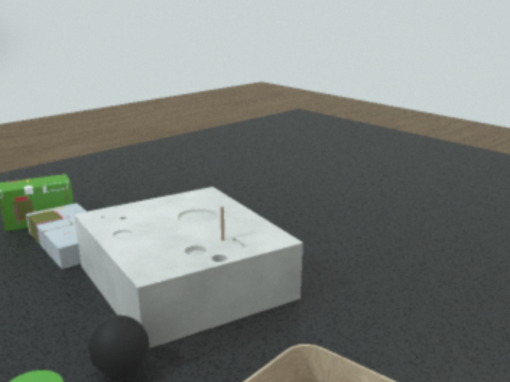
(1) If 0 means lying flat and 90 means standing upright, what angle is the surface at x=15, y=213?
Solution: about 90°
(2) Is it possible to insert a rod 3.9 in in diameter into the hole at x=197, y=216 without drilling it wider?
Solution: no
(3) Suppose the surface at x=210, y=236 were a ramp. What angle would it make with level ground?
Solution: about 0°
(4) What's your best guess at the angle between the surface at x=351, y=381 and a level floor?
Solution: about 90°
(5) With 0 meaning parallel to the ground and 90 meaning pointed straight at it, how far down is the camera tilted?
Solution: about 20°
